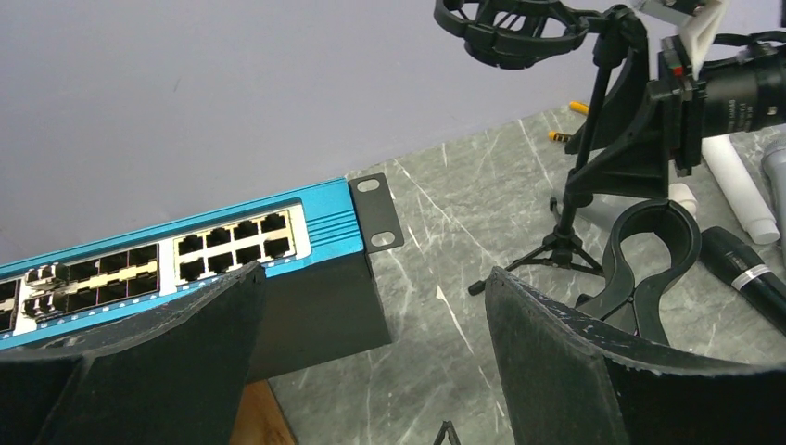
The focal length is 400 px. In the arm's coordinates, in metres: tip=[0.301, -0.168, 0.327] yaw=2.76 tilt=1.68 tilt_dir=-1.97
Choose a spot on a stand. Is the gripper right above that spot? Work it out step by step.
Stand: pixel (620, 28)
Going straight down, the gripper lands: below the image
Offset right in the image ~ 0.171 m
Offset up in the image ~ 0.209 m
Image right, in the arm's axes = (cos(yaw), sin(yaw)) = (cos(2.76), sin(2.76)) = (-0.928, 0.372)
Image up, in the arm's axes = (-sin(yaw), cos(yaw)) = (-0.372, -0.928)
Move = offset right * image right + offset up * image up = 0.171 * (-0.928, 0.372) + 0.209 * (-0.372, -0.928) = (-0.236, -0.130) m
New position = tip + move = (0.301, -0.168) + (-0.236, -0.130) = (0.065, -0.298) m
Distance to move = sqrt((-0.236)**2 + (-0.130)**2) = 0.269 m
Lined up (within 0.02 m)? 0.269 >= 0.02, so no
